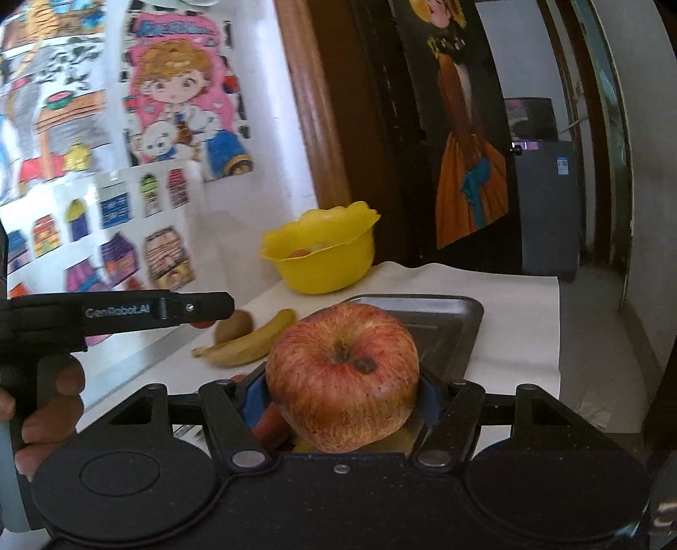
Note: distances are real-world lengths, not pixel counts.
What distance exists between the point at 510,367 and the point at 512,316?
10.6 centimetres

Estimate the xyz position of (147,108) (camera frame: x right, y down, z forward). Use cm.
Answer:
(-30.3, -28.7, 36.5)

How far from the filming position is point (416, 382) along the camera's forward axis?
105 millimetres

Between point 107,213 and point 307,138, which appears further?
point 307,138

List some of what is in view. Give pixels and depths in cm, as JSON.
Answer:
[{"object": "large red apple", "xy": [342, 377], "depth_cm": 9.6}, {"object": "tray", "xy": [444, 326], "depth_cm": 36.1}]

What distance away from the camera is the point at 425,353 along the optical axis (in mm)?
325

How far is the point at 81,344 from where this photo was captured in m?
0.102

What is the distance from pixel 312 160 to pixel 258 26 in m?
0.360

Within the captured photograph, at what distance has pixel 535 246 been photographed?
1.522m

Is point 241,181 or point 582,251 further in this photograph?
point 582,251

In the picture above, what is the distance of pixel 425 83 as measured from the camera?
0.756 metres

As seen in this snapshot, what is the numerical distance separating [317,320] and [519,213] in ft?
4.938

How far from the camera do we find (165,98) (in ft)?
1.266

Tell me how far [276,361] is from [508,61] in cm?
248.6

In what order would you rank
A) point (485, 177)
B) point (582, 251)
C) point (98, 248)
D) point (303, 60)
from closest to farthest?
point (98, 248) → point (303, 60) → point (485, 177) → point (582, 251)

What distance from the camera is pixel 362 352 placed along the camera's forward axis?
104 mm

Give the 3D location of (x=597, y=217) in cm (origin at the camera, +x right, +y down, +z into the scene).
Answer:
(179.0, -51.6, 163.0)

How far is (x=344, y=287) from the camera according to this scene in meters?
0.538
